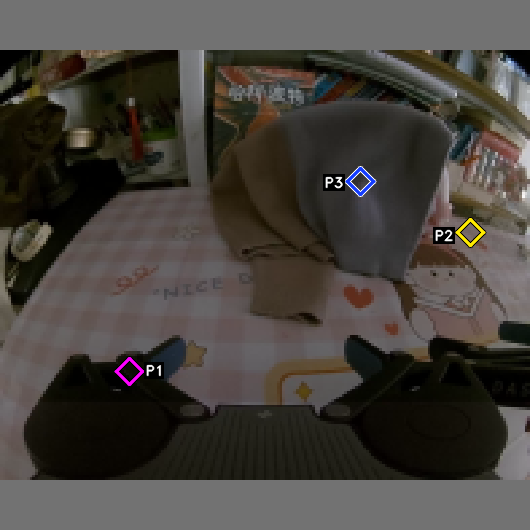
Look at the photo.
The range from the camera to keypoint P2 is 38.4 cm.
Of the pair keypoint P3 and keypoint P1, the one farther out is keypoint P3.
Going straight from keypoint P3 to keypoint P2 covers 38.7 cm.
